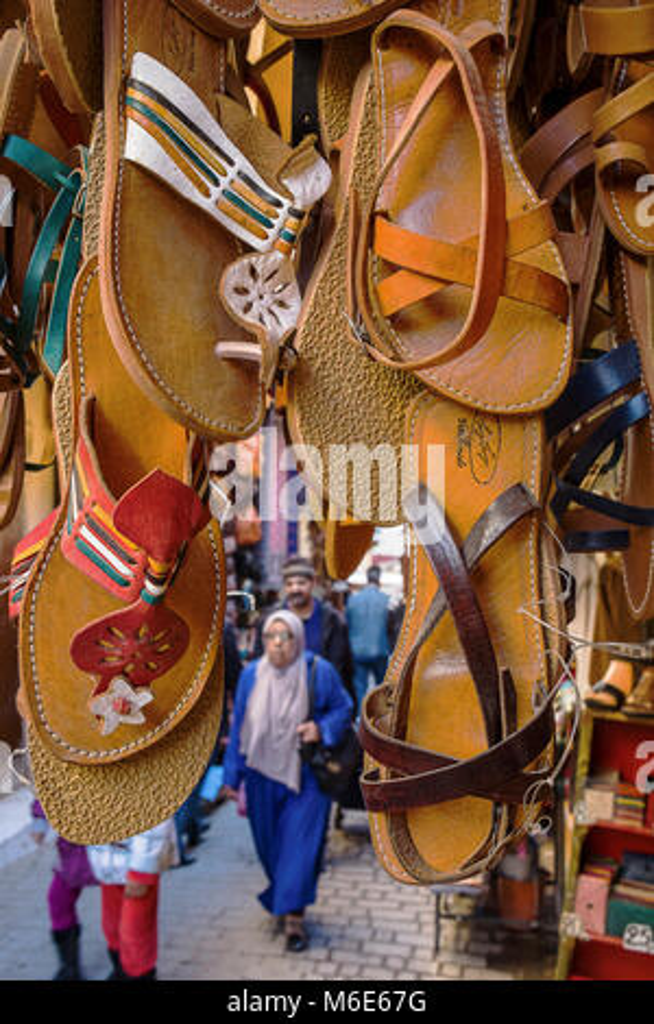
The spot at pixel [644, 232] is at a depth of 61.5 cm.
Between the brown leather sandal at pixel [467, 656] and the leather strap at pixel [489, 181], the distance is 22.9 cm.
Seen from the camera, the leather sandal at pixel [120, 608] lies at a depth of 59.6 cm.
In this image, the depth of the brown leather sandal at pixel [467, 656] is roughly 59.1 cm.
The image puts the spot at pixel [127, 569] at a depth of 55.1 cm.
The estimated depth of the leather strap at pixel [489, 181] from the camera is 52.9 cm.
